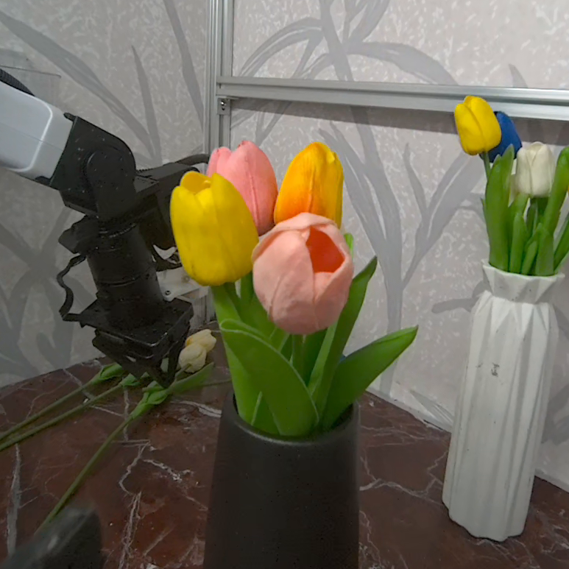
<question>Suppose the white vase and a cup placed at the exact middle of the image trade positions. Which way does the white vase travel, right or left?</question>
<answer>left</answer>
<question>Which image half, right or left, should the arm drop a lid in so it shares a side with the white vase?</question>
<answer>right</answer>
